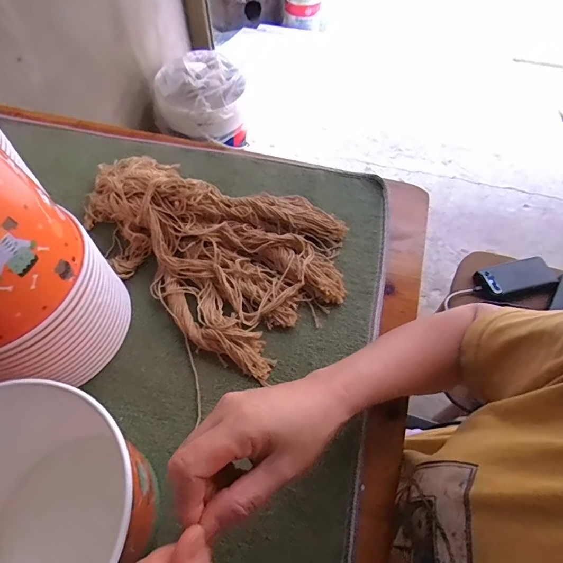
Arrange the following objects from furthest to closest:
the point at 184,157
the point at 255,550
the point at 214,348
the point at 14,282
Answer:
the point at 184,157, the point at 214,348, the point at 255,550, the point at 14,282

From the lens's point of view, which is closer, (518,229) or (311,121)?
(518,229)

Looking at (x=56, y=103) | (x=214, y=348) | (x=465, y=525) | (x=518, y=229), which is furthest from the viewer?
(x=518, y=229)

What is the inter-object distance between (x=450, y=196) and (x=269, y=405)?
141.0cm

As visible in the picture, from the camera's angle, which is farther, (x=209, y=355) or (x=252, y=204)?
(x=252, y=204)

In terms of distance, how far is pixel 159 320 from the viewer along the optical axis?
1.397ft

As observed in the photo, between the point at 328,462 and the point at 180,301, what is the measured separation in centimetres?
22.9

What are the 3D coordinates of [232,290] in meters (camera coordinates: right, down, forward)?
(-0.057, 0.010, 0.436)

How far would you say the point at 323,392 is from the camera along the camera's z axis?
0.272 m

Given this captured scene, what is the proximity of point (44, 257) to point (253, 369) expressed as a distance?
21.6 centimetres

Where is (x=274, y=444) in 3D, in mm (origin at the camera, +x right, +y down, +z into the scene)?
(-4, 100, 229)

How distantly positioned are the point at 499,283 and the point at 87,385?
78.0 centimetres

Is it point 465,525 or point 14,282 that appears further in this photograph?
point 14,282

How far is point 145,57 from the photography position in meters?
1.205

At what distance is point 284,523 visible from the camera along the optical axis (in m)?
0.335

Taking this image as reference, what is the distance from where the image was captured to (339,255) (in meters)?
0.470

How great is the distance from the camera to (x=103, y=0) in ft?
3.176

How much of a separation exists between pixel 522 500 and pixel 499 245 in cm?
133.6

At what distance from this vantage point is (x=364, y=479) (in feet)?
1.166

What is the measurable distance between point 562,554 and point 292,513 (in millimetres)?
214

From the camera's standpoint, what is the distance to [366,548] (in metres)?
0.329

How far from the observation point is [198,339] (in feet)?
1.321

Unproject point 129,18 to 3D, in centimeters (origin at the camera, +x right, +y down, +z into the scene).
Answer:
(-44.1, -76.4, 109.2)
